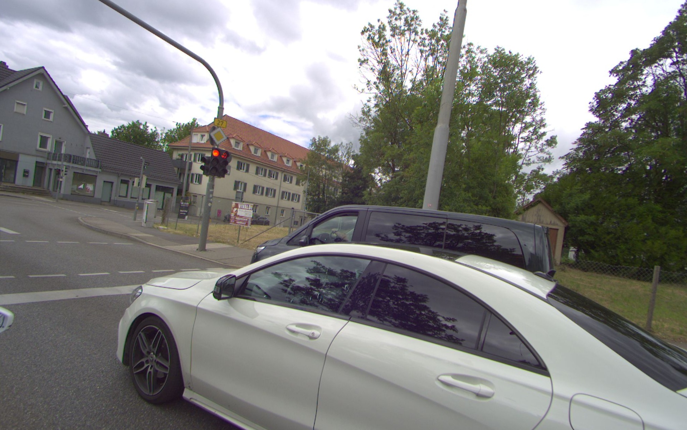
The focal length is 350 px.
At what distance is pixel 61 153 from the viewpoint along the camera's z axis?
37.1m

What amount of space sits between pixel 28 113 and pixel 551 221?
152ft

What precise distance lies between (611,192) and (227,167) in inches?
832

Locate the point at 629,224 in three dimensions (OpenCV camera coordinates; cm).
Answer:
(1824, -3, 2262)

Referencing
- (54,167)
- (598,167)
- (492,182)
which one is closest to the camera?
(492,182)

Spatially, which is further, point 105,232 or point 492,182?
point 105,232

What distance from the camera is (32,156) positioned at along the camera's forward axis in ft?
115

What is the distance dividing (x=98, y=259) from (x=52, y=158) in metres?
36.9

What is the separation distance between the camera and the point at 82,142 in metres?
38.4

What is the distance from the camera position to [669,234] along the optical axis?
18.8 m

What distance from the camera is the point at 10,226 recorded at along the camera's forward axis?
1157 centimetres

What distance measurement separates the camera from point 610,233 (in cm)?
2092

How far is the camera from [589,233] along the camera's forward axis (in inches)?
832

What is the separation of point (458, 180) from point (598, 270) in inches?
556

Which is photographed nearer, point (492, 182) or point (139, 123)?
point (492, 182)

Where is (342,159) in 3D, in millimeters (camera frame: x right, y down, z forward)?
(-349, -8437, 47759)

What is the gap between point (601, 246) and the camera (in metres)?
20.5

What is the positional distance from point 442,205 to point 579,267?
15.3 meters

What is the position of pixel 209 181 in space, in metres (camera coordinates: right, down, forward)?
(-18.74, -5.64, 48.63)

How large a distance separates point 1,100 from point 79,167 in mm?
8172

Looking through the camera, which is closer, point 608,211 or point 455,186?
point 455,186

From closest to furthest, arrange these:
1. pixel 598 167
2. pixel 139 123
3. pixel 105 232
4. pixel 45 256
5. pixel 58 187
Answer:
pixel 45 256 → pixel 105 232 → pixel 598 167 → pixel 58 187 → pixel 139 123

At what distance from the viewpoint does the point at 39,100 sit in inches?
1374
